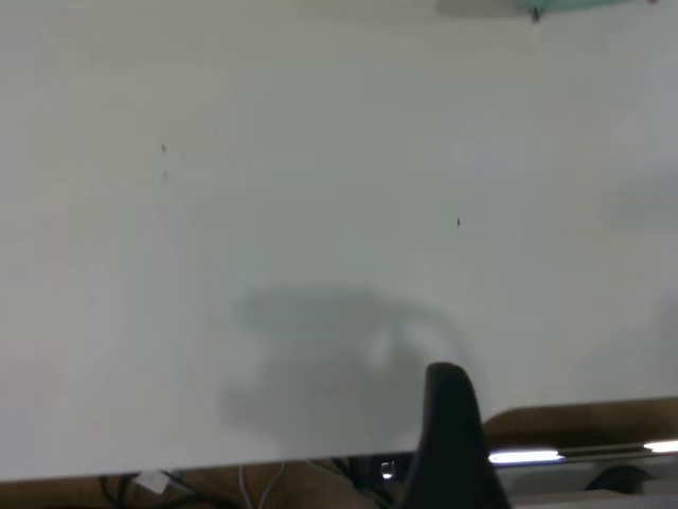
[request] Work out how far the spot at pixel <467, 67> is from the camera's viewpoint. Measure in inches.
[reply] approx. 18.3 in
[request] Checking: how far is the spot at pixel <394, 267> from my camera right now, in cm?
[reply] approx. 45.6 cm
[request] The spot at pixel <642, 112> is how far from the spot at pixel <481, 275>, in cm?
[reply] approx. 16.1 cm
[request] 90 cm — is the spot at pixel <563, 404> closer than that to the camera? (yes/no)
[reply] yes
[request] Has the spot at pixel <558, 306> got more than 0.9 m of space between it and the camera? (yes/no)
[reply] no
